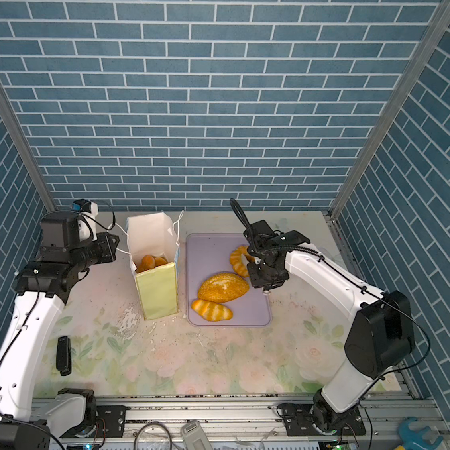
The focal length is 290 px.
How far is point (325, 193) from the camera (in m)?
1.217
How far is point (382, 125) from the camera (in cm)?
96.0
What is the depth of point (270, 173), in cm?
113.7
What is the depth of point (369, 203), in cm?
105.9
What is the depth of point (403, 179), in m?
0.889
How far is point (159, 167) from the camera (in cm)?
111.6
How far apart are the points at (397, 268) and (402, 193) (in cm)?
23.2
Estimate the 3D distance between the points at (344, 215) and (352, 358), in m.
0.866
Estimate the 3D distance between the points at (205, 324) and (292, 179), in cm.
65.8
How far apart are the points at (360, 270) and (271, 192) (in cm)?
45.0
